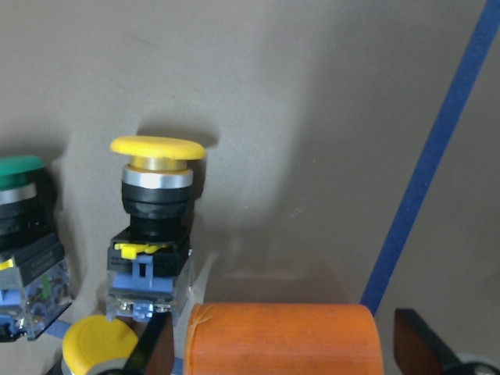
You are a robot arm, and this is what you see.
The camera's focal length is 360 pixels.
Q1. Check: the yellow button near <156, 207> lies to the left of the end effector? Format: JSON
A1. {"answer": true}

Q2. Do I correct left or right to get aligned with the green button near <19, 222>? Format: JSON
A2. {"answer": "left"}

